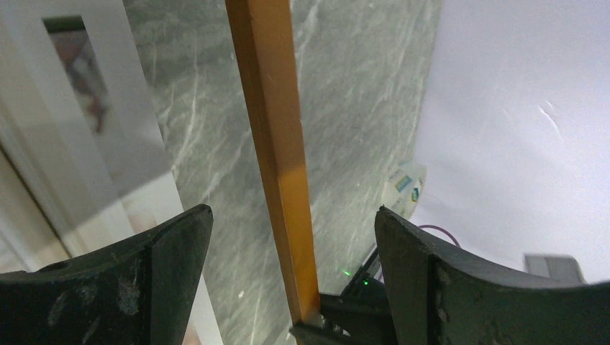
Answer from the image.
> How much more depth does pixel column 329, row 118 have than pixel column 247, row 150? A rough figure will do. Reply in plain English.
Pixel column 329, row 118 is farther from the camera than pixel column 247, row 150 by 83 mm.
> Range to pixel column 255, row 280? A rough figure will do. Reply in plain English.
Pixel column 255, row 280 has a depth from the camera of 288 mm.
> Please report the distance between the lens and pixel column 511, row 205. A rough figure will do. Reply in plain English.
In this image, the depth of pixel column 511, row 205 is roughly 635 mm.
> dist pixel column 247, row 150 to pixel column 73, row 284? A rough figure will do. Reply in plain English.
Measured in 3D, the distance from pixel column 247, row 150 to pixel column 73, row 284 is 167 mm.
